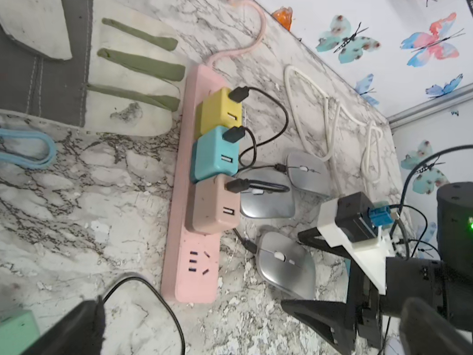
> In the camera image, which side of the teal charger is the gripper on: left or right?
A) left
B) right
B
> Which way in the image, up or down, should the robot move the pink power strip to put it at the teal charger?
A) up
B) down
A
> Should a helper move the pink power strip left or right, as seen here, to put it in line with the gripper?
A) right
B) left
A
